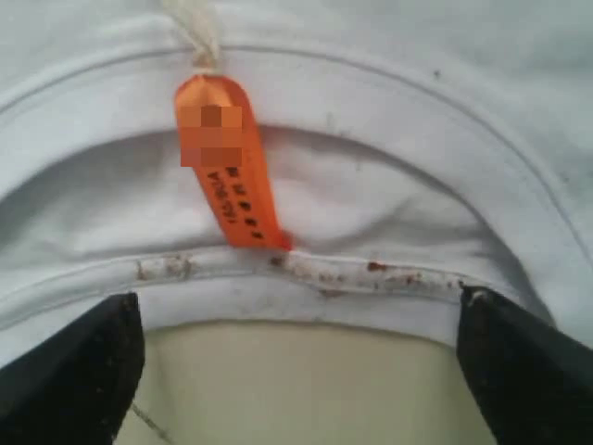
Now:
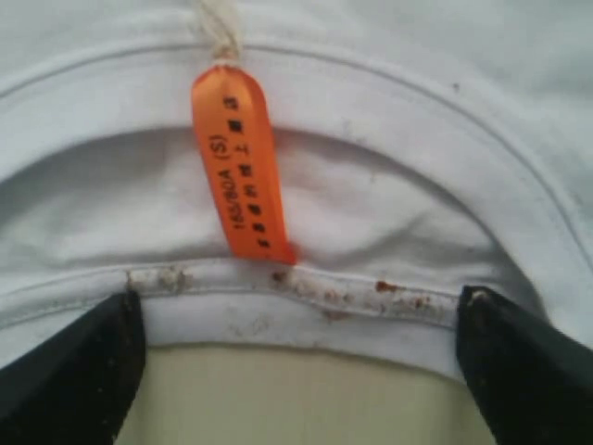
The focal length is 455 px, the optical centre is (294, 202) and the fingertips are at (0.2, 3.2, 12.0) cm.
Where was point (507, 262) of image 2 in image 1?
[493, 239]
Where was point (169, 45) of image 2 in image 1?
[153, 51]
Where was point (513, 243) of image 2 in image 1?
[498, 221]
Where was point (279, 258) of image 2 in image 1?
[274, 245]
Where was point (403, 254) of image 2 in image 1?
[393, 236]
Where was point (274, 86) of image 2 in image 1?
[258, 85]
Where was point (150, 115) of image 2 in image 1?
[141, 120]
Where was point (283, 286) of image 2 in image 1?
[281, 270]
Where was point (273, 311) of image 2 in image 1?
[274, 291]
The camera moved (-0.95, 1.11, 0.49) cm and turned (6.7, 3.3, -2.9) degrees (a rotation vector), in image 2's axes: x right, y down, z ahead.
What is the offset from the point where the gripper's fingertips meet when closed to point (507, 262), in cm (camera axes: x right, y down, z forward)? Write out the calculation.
In image 1: (493, 239)
Lens distortion: small
Corrected for the turn = (493, 239) rotated by (-6.7, -3.3, 2.9) degrees = (462, 301)
Disparity in x = 462 − 507 = -45 px
Pixels from centre = 462 − 294 = 168 px
Depth = (focal length × move right − pixels from centre × move ahead) ÷ disparity = (455 × (-0.95) − 168 × 0.49) ÷ (-45) = (-432.25 − 82.32) ÷ (-45) = -514.57 ÷ (-45) = 11.4 cm
Right of the camera = (x − centre x) × depth ÷ focal length = (507 − 294) × 11.4 ÷ 455 = 5.3 cm
Down from the camera = (y − centre y) × depth ÷ focal length = (262 − 202) × 11.4 ÷ 455 = 1.5 cm
From the fingertips = (right, down, depth) − fingertips = (5.3, 1.5, 11.4) − (0.2, 3.2, 12.0) = (5.1, -1.7, -0.6) cm
Between the fingers? no
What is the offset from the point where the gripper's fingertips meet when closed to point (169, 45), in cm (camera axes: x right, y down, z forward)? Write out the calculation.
In image 1: (153, 51)
Lens distortion: small
Corrected for the turn = (153, 51) rotated by (-6.7, -3.3, 2.9) degrees = (135, 98)
Disparity in y = 98 − 45 = 53 px
Pixels from centre = 98 − 202 = -104 px
Depth = (focal length × move down − pixels from centre × move ahead) ÷ disparity = (455 × 1.11 − (-104) × 0.49) ÷ 53 = (505.05 − (-50.96)) ÷ 53 = 556.01 ÷ 53 = 10.5 cm
Right of the camera = (x − centre x) × depth ÷ focal length = (169 − 294) × 10.5 ÷ 455 = -2.9 cm
Down from the camera = (y − centre y) × depth ÷ focal length = (45 − 202) × 10.5 ÷ 455 = -3.6 cm
From the fingertips = (right, down, depth) − fingertips = (-2.9, -3.6, 10.5) − (0.2, 3.2, 12.0) = (-3.1, -6.8, -1.5) cm
Between the fingers? no
